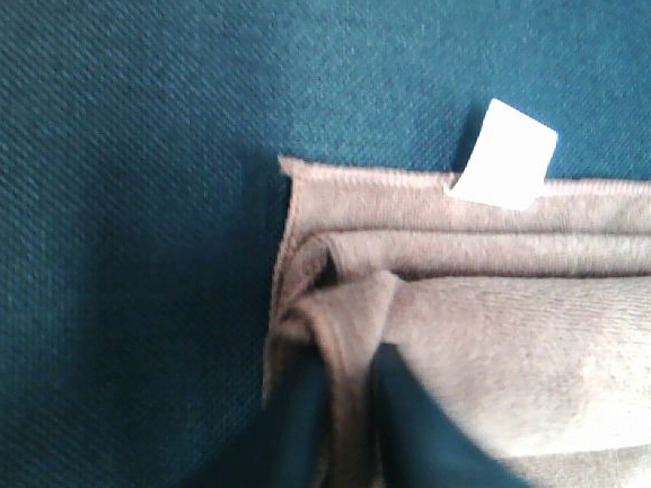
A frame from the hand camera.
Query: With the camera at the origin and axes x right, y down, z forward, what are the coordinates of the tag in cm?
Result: (5.1, -2.7, 18.2)
